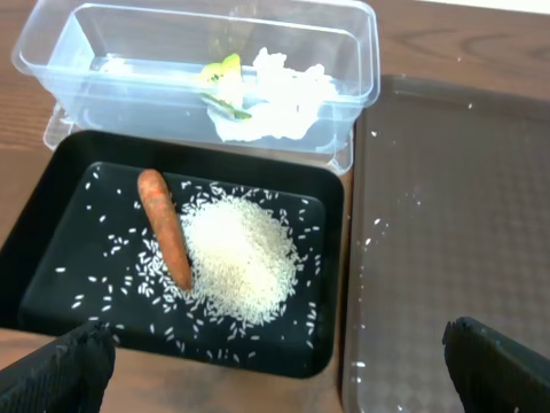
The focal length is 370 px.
Whats the length of the black tray at (61,235)

27.4 cm.

How long would a straight line from the black tray at (61,235) to the orange stick at (152,185) be?

9.6 cm.

How broad is the black tray at (61,235)?

18.4 cm.

Along the viewing direction, how far away is the black tray at (61,235)?

34.0 cm.

